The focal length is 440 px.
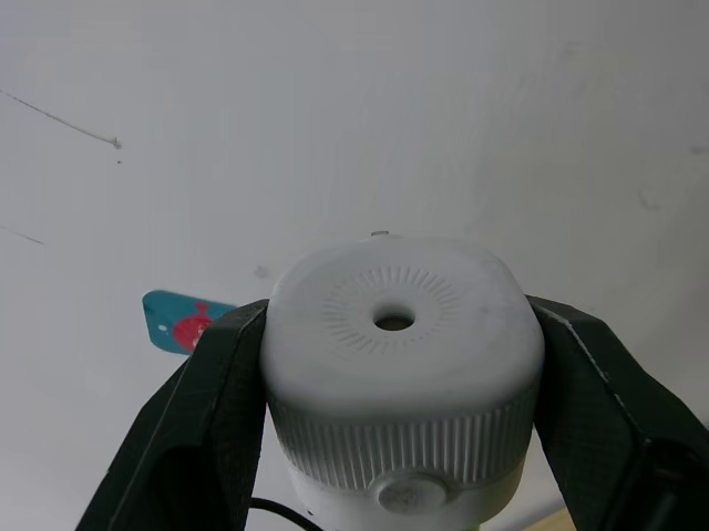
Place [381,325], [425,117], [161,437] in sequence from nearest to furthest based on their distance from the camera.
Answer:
[161,437], [381,325], [425,117]

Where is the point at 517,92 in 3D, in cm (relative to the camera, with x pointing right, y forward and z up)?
(9.5, 24.8, 10.1)

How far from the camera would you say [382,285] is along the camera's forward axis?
0.306ft

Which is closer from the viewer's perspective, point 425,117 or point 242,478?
point 242,478

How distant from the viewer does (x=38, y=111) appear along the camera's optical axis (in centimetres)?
28.3

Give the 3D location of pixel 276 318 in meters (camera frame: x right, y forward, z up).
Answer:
(-0.016, 0.087, -0.011)

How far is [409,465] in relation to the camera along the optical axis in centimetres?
7.3

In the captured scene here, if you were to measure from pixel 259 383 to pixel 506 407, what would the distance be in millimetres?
45

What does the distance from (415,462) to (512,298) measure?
3.6 centimetres

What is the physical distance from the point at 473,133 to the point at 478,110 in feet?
0.048

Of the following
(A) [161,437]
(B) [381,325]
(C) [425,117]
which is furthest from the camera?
(C) [425,117]

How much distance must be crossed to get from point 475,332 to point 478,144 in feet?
0.718

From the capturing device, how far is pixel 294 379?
7.5cm

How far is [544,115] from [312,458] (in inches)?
9.73

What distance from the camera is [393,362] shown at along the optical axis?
0.244 feet

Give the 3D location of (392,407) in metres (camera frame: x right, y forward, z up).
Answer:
(0.006, 0.070, -0.023)

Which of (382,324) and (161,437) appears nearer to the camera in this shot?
(161,437)

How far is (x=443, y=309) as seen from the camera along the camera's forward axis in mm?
84

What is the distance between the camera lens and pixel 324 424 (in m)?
0.073

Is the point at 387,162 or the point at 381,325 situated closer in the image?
the point at 381,325

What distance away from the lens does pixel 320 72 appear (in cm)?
25.4

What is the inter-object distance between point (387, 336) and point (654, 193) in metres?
0.278

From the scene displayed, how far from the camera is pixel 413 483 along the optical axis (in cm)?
7.5
